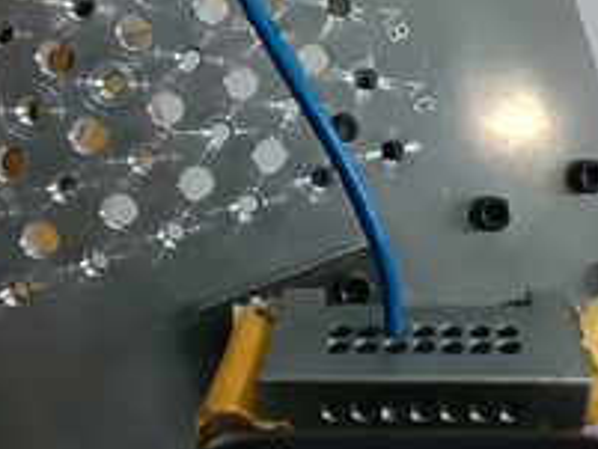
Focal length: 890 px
The distance between the camera and the surface at (60, 298) comes out to 23.3 cm.
Relative to the camera, the surface at (63, 316) sits at a depth of 23.3 cm.
The direct distance between the surface at (367, 278) and the surface at (37, 334) works out to 8.3 cm.
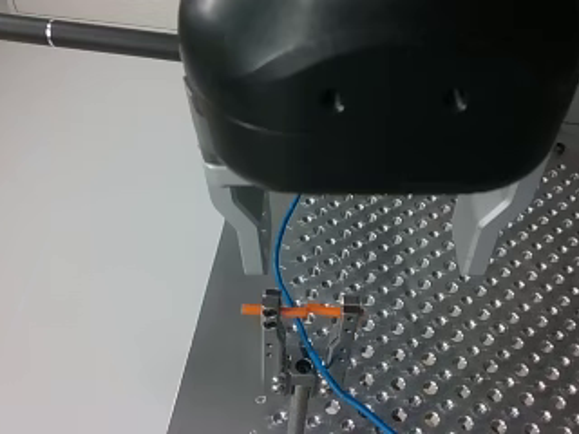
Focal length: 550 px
The distance between the camera and the surface at (192, 243) comes out to 43.0 cm.
Relative to the camera, the clip at (344, 328) sits at a depth of 18.0 cm.
The direct distance between the surface at (232, 407) and the clip at (344, 328) works out to 16.9 cm.
